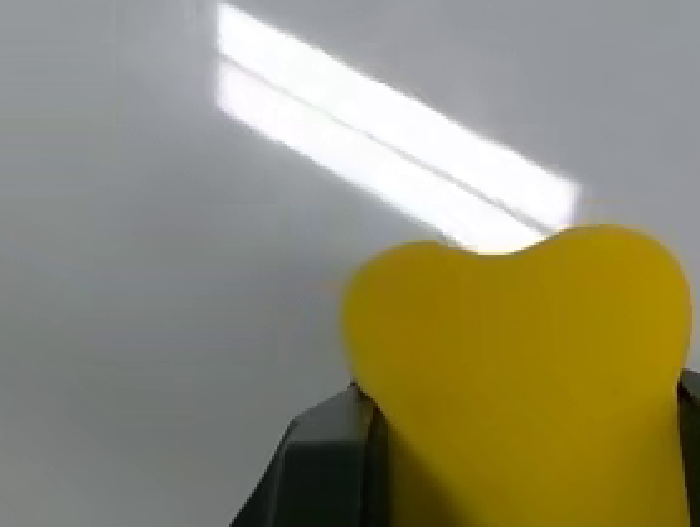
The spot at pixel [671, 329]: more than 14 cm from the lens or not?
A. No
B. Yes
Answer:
A
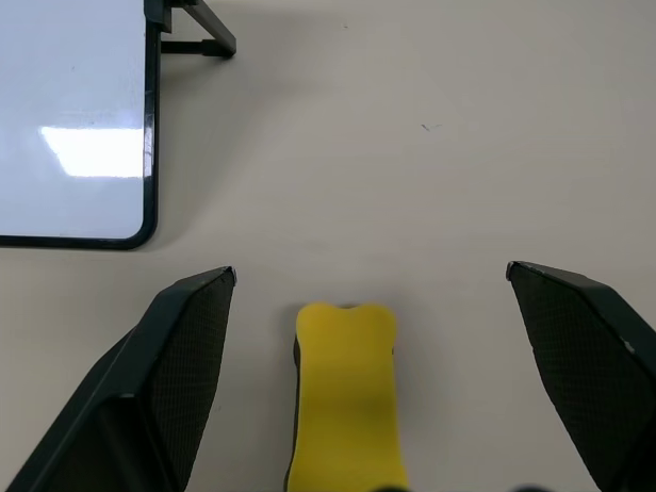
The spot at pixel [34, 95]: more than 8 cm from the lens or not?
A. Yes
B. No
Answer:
A
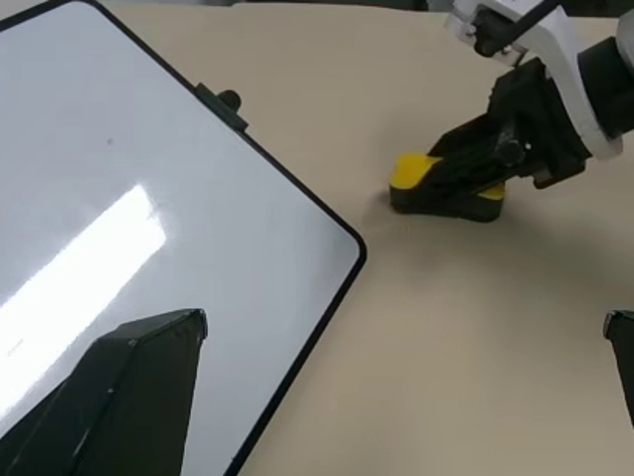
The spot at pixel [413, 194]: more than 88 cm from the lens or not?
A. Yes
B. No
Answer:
B
